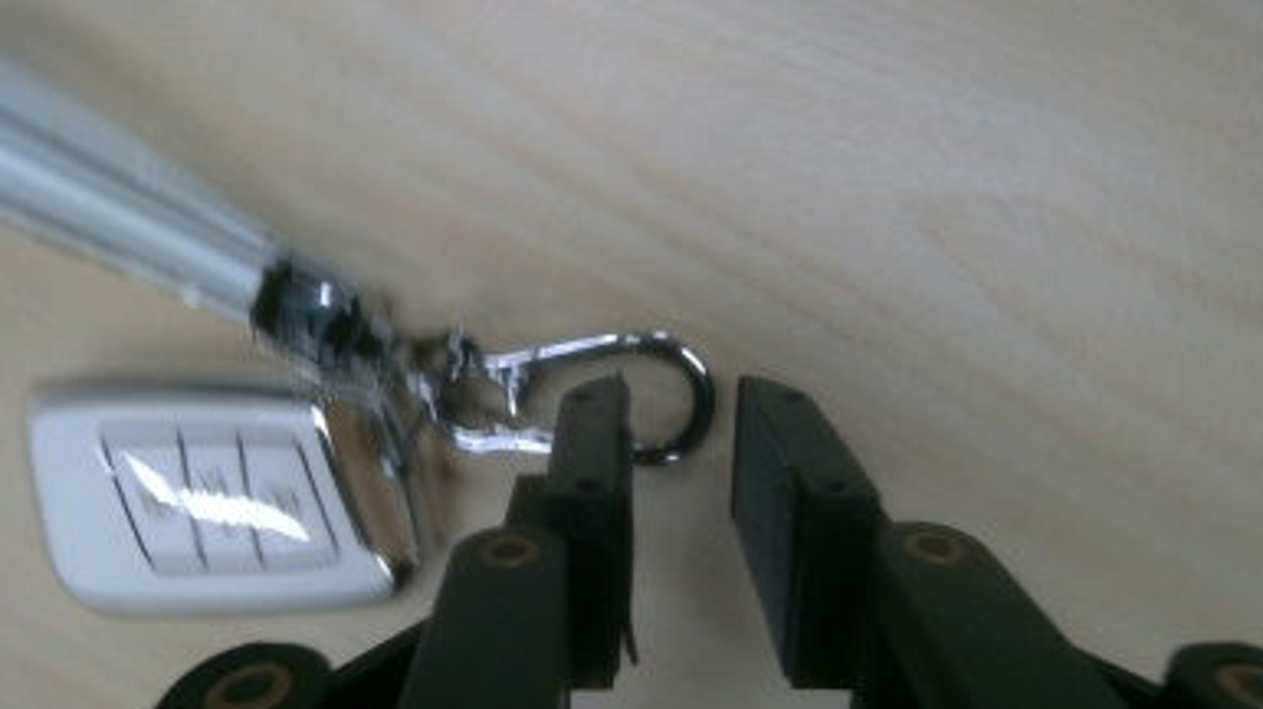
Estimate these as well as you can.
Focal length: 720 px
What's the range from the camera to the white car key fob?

114 mm

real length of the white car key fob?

61 mm

